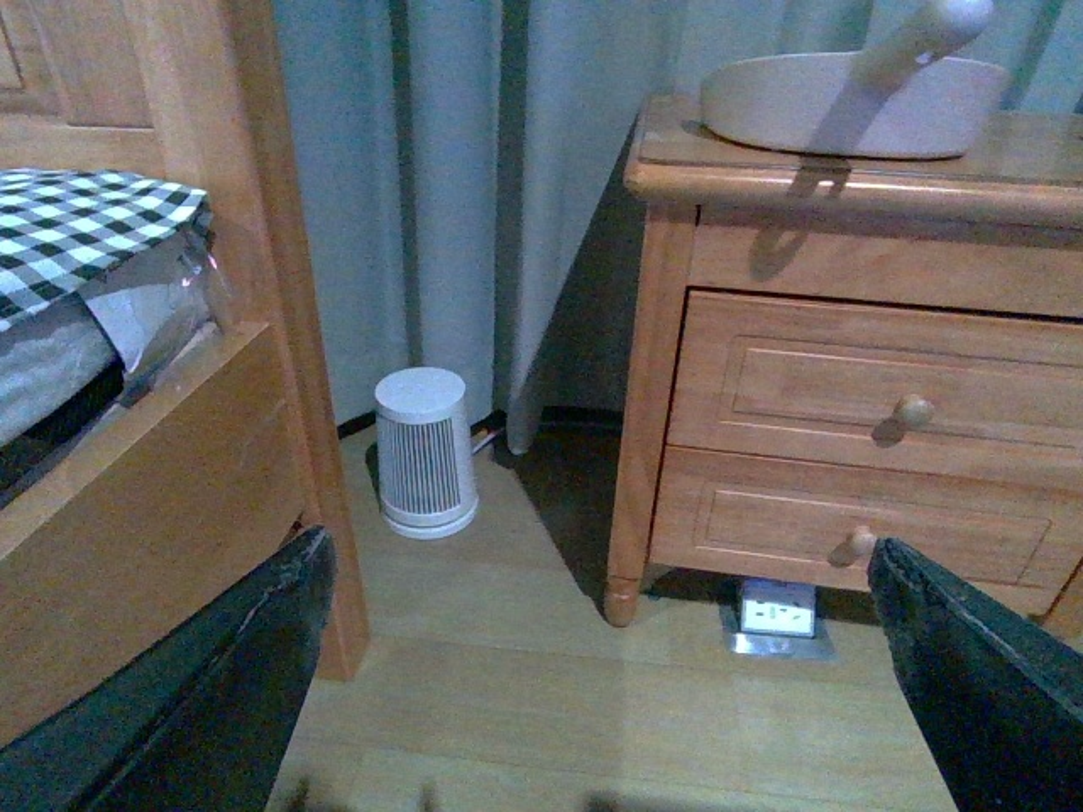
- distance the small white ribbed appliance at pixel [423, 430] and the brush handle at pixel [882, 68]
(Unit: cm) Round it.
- About 58 cm, straight-line.
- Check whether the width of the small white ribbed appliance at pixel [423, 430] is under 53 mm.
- no
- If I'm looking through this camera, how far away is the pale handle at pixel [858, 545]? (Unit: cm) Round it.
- About 62 cm.
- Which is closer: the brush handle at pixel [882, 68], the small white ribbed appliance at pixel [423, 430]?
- the brush handle
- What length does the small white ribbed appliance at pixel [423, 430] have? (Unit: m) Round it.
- Approximately 0.22 m.
